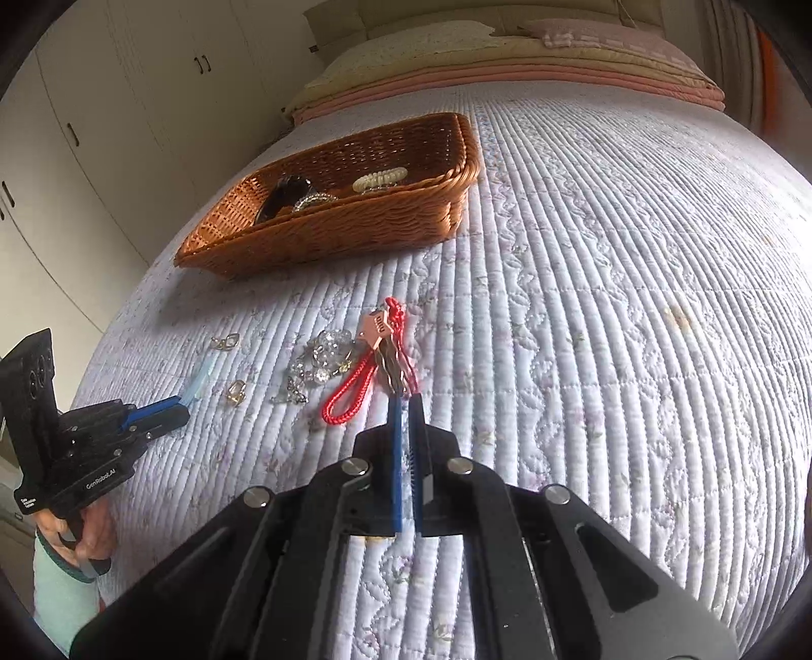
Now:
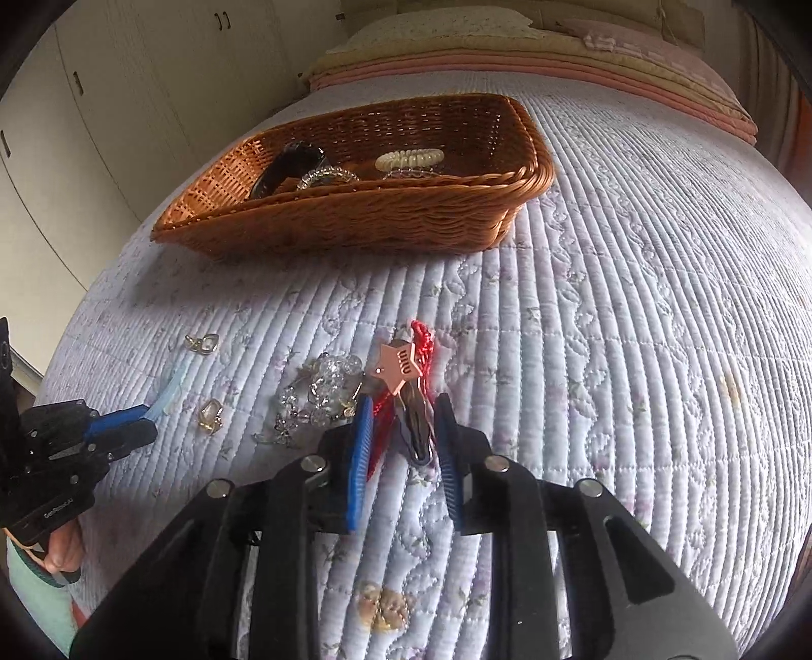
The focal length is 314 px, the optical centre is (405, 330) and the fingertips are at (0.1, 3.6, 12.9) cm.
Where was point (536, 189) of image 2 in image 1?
[460, 184]
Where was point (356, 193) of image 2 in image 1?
[334, 208]
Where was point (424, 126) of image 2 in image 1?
[391, 149]
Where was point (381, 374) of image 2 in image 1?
[364, 336]
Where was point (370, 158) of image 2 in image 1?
[350, 183]
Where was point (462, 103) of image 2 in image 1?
[421, 125]
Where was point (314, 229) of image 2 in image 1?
[306, 242]
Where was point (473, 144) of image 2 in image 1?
[434, 159]
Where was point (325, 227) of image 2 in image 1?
[314, 240]
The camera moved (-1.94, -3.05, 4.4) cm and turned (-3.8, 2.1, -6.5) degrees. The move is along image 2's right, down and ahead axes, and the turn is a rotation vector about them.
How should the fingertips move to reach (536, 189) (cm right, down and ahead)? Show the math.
Match in image 1: (460, 184)
Lens distortion: too large to triangulate
Depth ~ 11.4 cm
Right of the camera ~ 5.5 cm
Down from the camera ~ -5.9 cm
From the fingertips = (right, down, depth) - fingertips = (5.5, -5.9, 11.4) - (0.1, 3.6, 12.9) = (5.4, -9.5, -1.5) cm
If I closed now, would that point be between the fingertips? no
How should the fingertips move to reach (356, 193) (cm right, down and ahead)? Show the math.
Match in image 1: (334, 208)
Lens distortion: too large to triangulate
Depth ~ 12.9 cm
Right of the camera ~ -2.2 cm
Down from the camera ~ -6.1 cm
From the fingertips = (right, down, depth) - fingertips = (-2.2, -6.1, 12.9) - (0.1, 3.6, 12.9) = (-2.3, -9.7, 0.0) cm
If I closed now, would that point be between the fingertips? no
